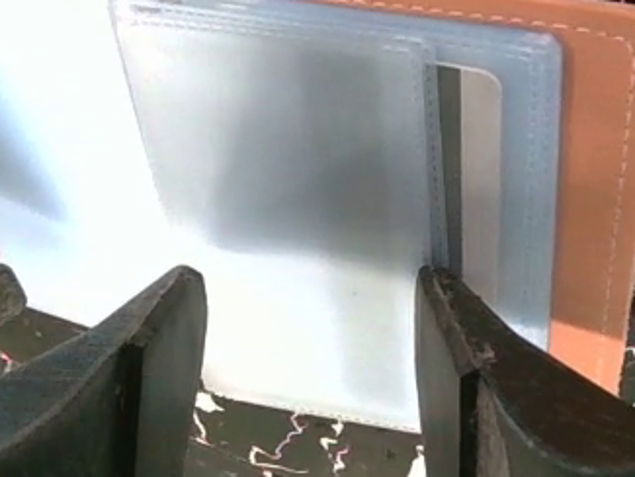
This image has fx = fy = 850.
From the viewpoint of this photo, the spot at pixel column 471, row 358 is 0.097 m away.
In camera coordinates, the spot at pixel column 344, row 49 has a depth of 0.130 m.
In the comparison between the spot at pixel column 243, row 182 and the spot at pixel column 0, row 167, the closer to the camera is the spot at pixel column 243, row 182.
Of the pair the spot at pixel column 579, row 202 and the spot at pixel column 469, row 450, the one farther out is the spot at pixel column 579, row 202.
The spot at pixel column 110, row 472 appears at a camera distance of 0.090 m.
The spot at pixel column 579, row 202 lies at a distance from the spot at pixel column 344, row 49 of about 0.044 m.
